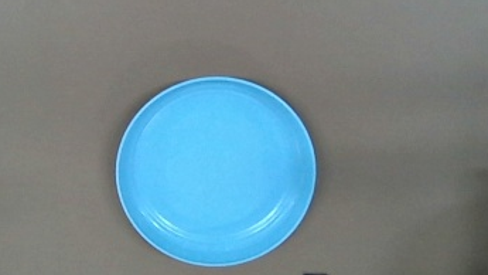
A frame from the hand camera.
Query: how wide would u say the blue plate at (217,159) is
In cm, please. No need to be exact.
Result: I'd put it at 20 centimeters.
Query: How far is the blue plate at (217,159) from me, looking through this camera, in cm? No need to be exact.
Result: Close to 56 centimeters.
